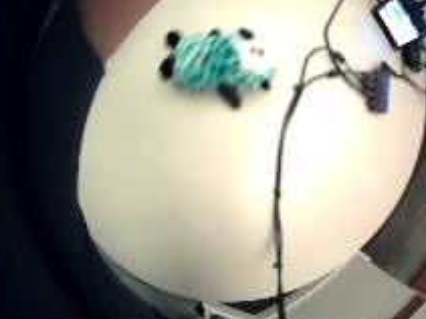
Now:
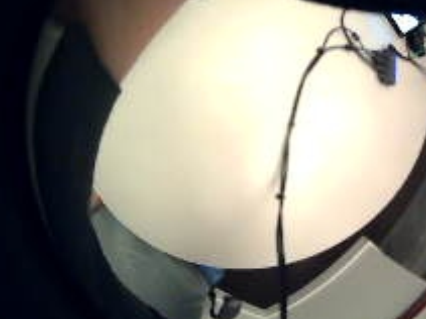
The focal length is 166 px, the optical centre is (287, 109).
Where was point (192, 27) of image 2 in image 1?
[144, 52]
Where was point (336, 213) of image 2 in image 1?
[312, 254]
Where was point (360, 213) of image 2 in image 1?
[340, 251]
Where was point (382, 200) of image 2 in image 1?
[365, 236]
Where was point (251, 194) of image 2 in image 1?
[217, 242]
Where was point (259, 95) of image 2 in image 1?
[218, 139]
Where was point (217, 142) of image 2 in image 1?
[175, 191]
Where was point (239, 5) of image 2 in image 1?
[198, 20]
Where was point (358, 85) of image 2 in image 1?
[342, 117]
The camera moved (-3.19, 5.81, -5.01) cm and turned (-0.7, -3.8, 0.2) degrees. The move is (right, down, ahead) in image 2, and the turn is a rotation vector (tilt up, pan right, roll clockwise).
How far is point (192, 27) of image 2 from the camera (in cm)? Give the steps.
Match in image 1: (144, 52)
Lens distortion: too large to triangulate
Estimated depth ≈ 23.3 cm
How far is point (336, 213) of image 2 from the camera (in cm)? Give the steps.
Match in image 1: (312, 254)
Lens distortion: too large to triangulate
Estimated depth ≈ 26.6 cm
